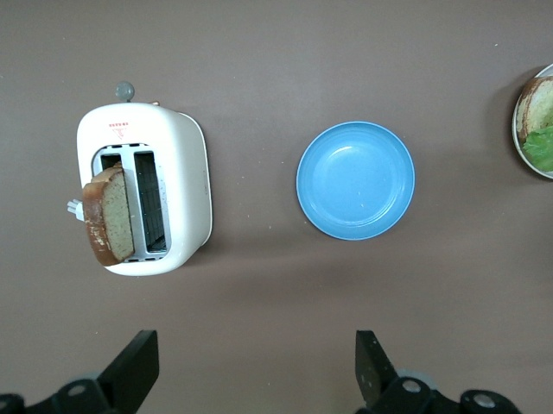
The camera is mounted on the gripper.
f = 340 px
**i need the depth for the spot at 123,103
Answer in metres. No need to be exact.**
0.41 m.

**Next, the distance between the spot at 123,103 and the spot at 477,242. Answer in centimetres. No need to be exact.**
61 cm.

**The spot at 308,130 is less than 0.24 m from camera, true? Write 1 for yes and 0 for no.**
0

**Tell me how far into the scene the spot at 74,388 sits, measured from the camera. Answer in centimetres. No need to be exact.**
10 cm.

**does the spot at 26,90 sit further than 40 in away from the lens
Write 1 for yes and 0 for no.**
0

